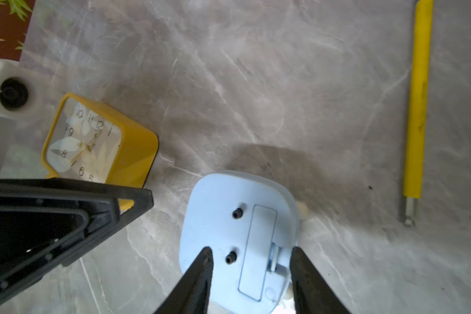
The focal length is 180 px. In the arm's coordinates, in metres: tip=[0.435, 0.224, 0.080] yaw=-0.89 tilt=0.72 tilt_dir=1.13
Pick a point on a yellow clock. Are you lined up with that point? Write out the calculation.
Yellow clock: at (101, 144)
Where the gripper would land if lowered vertically: (266, 242)
Gap right in the picture ≈ -0.208 m
Gap up in the picture ≈ 0.081 m
Picture right, in the arm's axes = (cos(yaw), sin(yaw)) = (cos(-0.89), sin(-0.89)) = (0.629, -0.777)
Picture up, in the arm's axes = (-sin(yaw), cos(yaw)) = (0.777, 0.629)
Move = gap right * picture right + gap up * picture up = -0.208 * (0.629, -0.777) + 0.081 * (0.777, 0.629) = (-0.068, 0.213) m
New position = tip + move = (0.435, 0.224) + (-0.068, 0.213) = (0.367, 0.437) m
Distance to move = sqrt((-0.068)^2 + 0.213^2) = 0.224 m
Lined up (within 0.02 m)? 0.224 >= 0.02, so no
